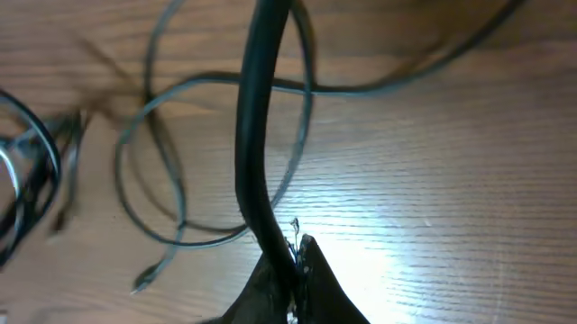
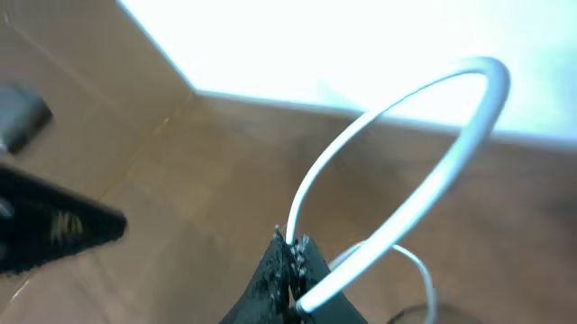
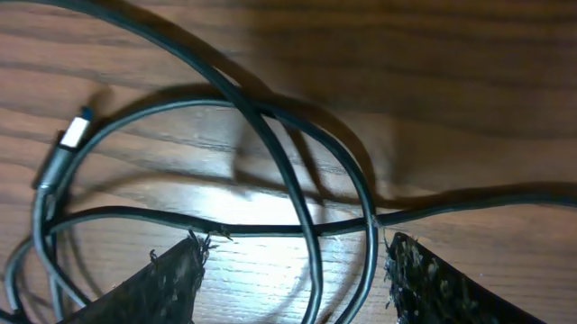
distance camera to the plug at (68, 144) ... 117 millimeters.
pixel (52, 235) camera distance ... 136 millimeters.
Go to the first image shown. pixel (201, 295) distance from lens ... 244 millimeters.
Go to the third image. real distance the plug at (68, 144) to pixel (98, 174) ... 16 millimeters.
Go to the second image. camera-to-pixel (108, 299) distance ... 586 millimeters.
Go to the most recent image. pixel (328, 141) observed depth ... 106 millimeters.
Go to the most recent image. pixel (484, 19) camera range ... 91 millimeters.
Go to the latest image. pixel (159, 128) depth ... 114 millimeters.
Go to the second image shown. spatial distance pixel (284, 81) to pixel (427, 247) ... 433 millimeters.
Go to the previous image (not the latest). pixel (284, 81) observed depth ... 646 millimeters.
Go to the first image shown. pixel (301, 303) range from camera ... 62 millimeters.
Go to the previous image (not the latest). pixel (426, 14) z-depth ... 353 millimeters.
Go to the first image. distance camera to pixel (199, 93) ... 207 millimeters.
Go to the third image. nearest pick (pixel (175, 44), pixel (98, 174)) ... Pixel (175, 44).
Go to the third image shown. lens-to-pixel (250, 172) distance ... 117 millimeters.
